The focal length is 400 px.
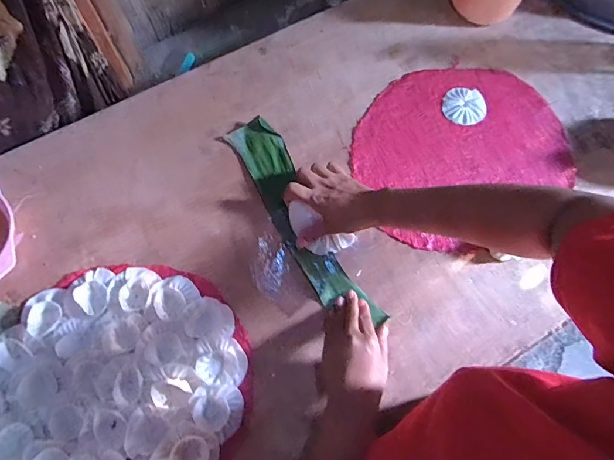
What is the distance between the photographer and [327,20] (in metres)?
0.710

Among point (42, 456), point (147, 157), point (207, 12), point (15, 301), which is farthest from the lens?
point (207, 12)

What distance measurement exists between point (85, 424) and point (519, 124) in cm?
76.4

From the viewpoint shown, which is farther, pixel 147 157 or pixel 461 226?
pixel 147 157

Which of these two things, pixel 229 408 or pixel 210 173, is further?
pixel 210 173

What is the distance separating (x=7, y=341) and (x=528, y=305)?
69.5 cm

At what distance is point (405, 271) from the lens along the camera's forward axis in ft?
1.885

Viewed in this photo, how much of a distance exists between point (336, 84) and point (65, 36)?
1.315 ft

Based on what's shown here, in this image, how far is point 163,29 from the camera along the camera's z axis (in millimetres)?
781

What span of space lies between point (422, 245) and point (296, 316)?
0.694 feet

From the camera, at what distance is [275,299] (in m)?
0.556

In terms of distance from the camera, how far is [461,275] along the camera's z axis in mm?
578

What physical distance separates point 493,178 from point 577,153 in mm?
150

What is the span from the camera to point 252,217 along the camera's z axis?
1.945ft

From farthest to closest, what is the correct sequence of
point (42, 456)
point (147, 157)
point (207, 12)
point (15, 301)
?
point (207, 12)
point (147, 157)
point (15, 301)
point (42, 456)

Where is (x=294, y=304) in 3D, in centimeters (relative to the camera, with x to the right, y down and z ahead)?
(-1.8, 10.4, 55.7)

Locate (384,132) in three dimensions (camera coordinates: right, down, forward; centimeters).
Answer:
(12.4, -15.8, 64.5)

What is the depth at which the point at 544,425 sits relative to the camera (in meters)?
0.265

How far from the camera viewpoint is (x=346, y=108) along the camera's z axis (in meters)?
0.664

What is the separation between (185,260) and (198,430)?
0.220 meters

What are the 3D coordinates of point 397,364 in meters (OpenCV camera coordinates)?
(0.120, 0.179, 0.534)

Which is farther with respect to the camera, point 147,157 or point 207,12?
point 207,12

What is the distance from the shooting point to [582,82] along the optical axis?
0.687 metres
